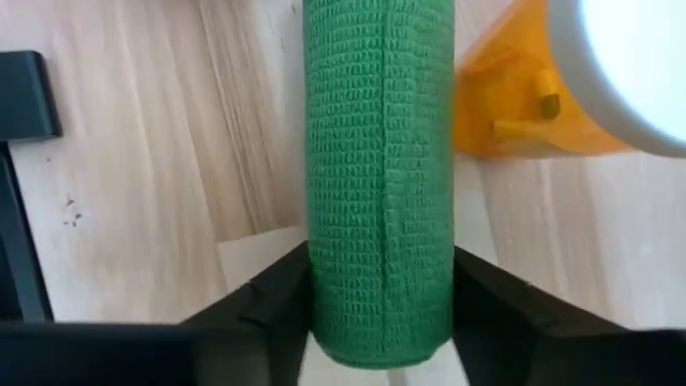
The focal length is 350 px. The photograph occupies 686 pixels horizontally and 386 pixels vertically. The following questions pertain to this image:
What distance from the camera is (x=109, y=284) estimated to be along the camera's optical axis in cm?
10.8

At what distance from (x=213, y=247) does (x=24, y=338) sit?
0.250 feet

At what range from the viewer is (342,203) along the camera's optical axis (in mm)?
79

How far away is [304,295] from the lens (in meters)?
0.083

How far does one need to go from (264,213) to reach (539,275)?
0.310ft

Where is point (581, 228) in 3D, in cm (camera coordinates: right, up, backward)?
(8.1, -1.2, -11.8)

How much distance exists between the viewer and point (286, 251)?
11.2 centimetres

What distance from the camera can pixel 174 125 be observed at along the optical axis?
0.354 ft

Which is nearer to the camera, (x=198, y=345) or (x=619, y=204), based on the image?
(x=198, y=345)

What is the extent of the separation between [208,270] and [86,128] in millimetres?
58

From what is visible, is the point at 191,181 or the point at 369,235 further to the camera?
the point at 191,181

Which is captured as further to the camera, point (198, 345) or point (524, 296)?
point (524, 296)

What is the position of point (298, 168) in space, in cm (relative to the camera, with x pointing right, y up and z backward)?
(-1.4, 0.8, -11.1)

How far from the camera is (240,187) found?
11.0 cm

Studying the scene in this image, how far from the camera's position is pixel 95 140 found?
0.107m

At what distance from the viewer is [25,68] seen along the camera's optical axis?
10.0cm

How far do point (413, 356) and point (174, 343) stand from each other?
6.0cm
